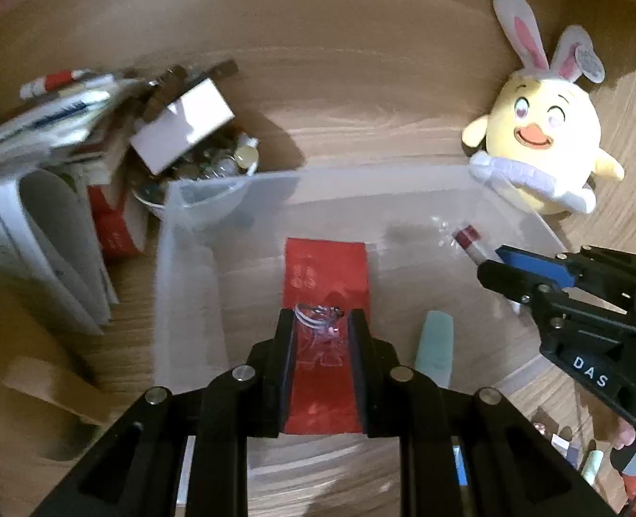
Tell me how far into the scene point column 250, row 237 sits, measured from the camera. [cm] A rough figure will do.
Estimated at 20 cm.
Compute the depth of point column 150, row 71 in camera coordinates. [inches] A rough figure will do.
7 in, roughly.
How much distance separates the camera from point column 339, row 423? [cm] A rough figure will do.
14 cm or so.
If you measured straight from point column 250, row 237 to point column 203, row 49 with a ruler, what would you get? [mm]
Roughly 168 mm in a straight line.
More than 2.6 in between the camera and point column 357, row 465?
yes
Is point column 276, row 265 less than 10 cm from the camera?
no
